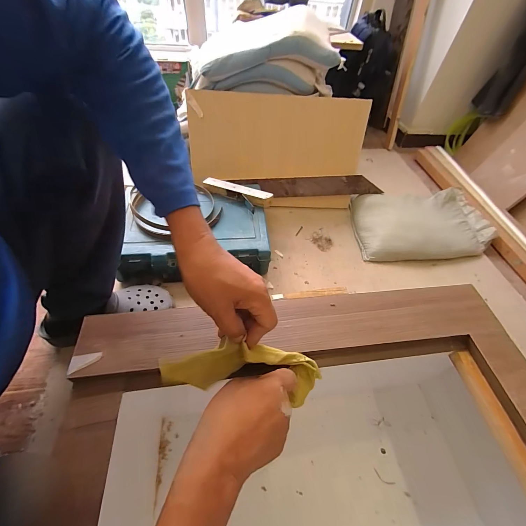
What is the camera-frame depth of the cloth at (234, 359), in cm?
34.0
